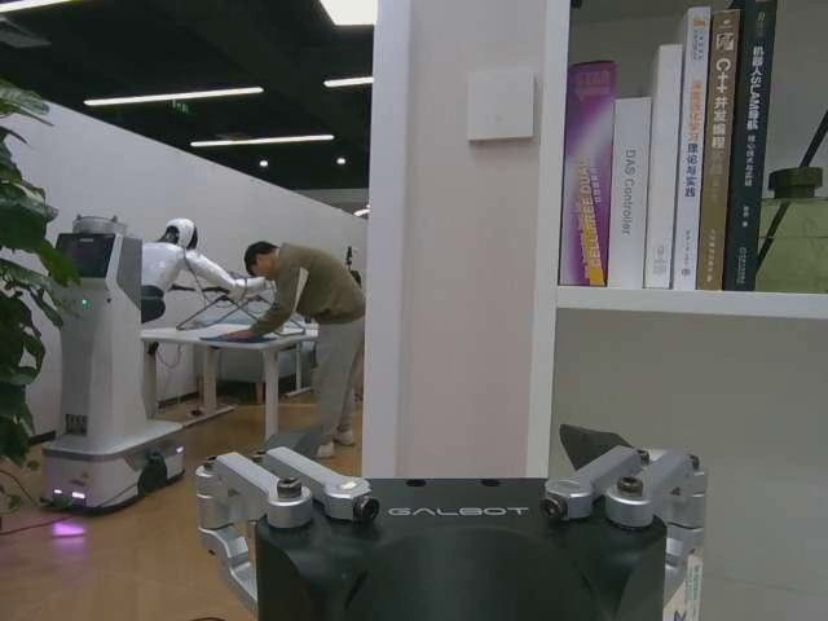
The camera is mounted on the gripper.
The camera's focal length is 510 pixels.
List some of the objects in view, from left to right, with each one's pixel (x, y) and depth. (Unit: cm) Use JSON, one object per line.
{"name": "white table", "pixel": [150, 338], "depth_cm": 305.5}
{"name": "white robot", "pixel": [175, 251], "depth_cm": 270.9}
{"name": "white wall switch", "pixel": [501, 102], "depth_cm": 66.4}
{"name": "purple book", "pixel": [591, 86], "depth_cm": 45.9}
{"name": "white book", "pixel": [628, 220], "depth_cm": 45.6}
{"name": "white book", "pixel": [666, 78], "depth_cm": 43.5}
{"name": "white book", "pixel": [695, 27], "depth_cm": 42.7}
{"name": "brown book", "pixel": [726, 23], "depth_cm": 42.1}
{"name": "dark green book", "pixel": [758, 18], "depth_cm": 41.4}
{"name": "green glass bottle", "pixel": [796, 220], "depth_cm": 46.8}

